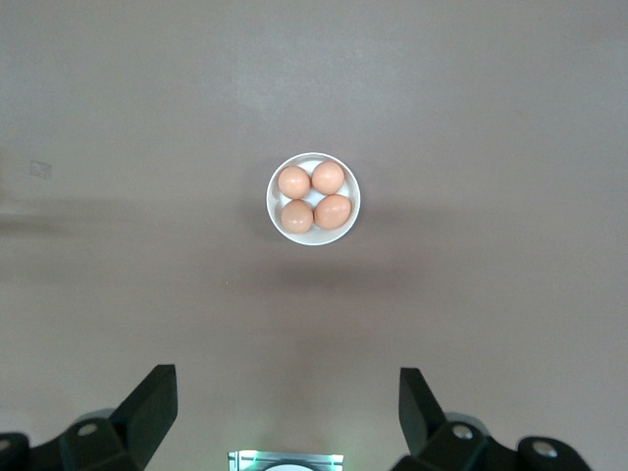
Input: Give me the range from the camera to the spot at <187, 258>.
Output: 55.8 centimeters
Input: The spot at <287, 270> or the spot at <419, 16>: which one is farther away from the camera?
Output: The spot at <287, 270>
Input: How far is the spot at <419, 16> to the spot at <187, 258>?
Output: 44.9 centimeters
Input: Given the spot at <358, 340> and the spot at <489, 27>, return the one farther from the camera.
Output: The spot at <358, 340>
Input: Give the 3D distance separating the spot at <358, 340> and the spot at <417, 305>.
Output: 10.5 centimeters
